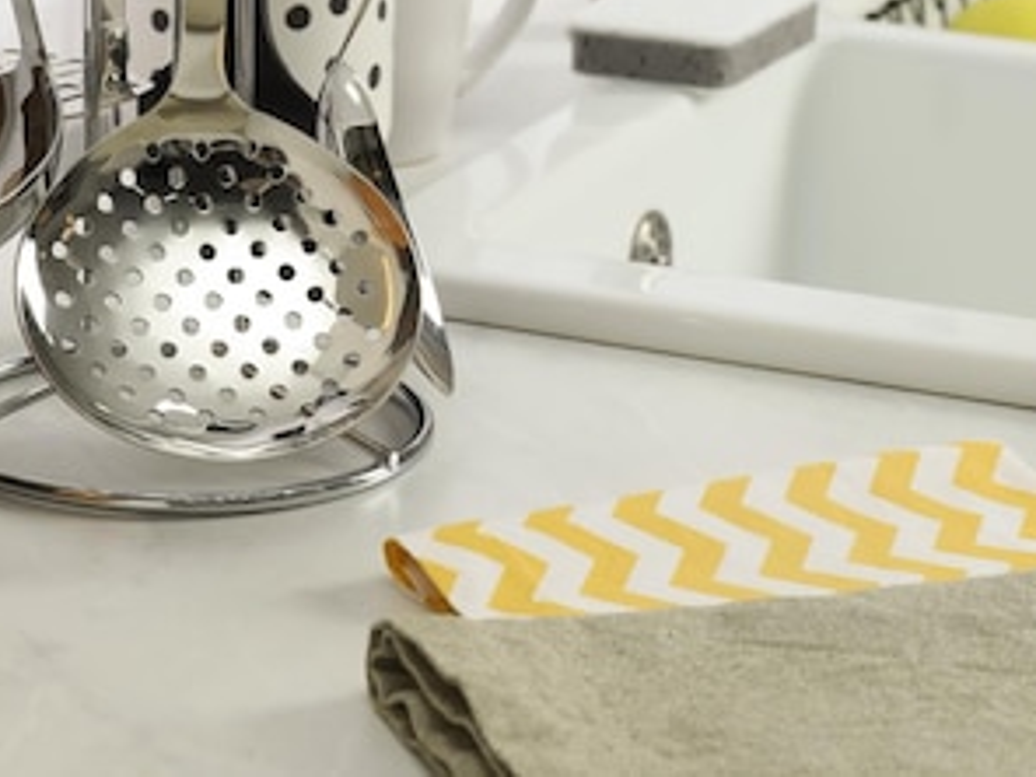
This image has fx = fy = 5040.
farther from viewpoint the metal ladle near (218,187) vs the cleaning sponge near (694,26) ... cleaning sponge
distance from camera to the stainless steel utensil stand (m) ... 1.39
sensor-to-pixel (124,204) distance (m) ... 1.35
